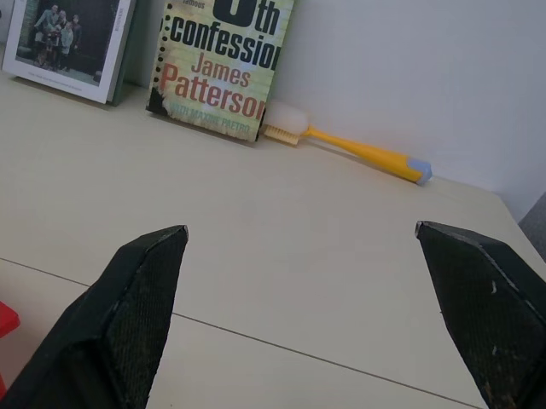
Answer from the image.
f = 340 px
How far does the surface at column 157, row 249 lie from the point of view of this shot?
0.080 metres.
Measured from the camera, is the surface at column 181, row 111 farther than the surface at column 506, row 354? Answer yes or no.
Yes.
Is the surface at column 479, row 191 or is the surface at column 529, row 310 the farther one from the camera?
The surface at column 479, row 191.
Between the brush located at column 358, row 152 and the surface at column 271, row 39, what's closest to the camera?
The surface at column 271, row 39.
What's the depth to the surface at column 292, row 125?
0.554 metres.
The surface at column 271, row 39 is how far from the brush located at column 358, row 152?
0.226 metres.
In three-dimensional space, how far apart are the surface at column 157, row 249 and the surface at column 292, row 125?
0.498 metres.
